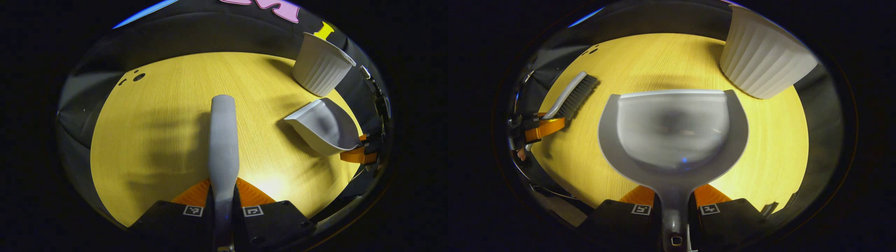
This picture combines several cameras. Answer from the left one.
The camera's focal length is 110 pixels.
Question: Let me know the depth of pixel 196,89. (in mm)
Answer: 241 mm from the camera.

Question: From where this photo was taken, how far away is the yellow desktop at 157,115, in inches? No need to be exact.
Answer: The yellow desktop at 157,115 sits about 8 in away.

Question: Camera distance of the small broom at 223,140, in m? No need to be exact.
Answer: Around 0.12 m.

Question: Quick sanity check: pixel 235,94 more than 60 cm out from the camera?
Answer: no

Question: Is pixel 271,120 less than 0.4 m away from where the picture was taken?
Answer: yes

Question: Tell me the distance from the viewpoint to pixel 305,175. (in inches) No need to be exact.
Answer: Roughly 6 in.

